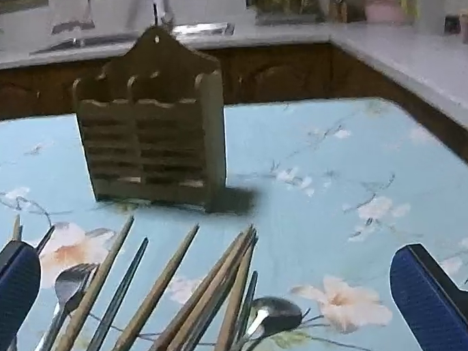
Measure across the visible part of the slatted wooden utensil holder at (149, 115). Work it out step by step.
Real size ≈ 18.5 cm
Edge pixels: (144, 32), (153, 201)
Size in pixels = √((153 - 144)² + (201 - 32)²) = 169 px
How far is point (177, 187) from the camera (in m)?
0.429
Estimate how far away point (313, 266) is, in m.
0.320
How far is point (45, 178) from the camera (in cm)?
52.9
